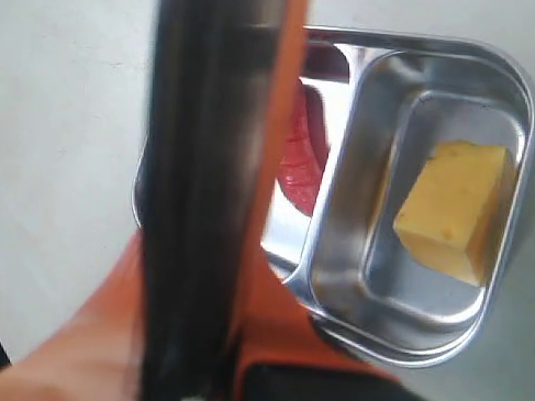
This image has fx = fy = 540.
The longest measurement of the yellow cheese seen at (443, 223) is around 7 centimeters.
